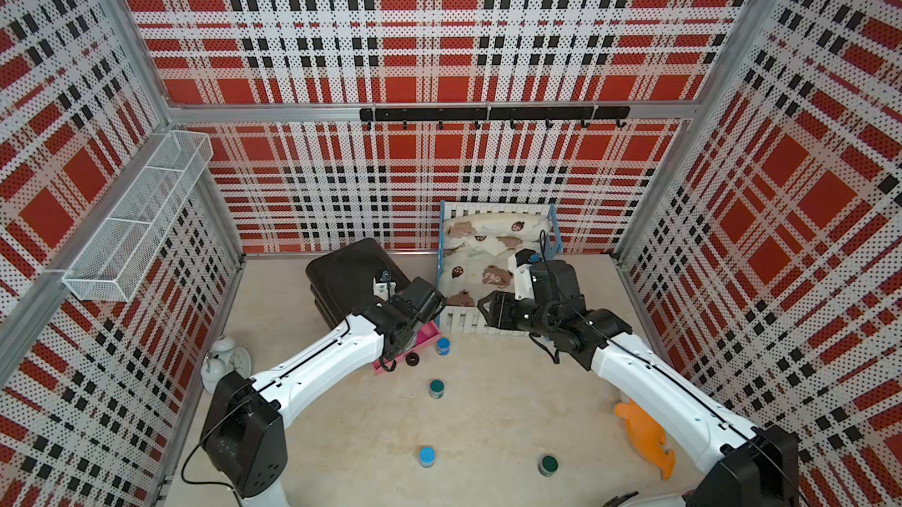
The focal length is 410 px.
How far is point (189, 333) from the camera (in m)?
1.034
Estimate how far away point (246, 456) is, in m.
0.448
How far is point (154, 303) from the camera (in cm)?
89.2
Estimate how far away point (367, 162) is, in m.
1.053
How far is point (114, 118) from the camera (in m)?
0.777
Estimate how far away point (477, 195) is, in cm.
114.3
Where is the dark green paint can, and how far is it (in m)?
(547, 466), 0.816 m
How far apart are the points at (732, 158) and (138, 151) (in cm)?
123.5
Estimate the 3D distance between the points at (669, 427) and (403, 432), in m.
0.542
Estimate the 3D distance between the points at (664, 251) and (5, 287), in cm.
134.7
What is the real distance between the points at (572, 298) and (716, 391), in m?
0.556
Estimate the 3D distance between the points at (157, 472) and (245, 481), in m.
0.604
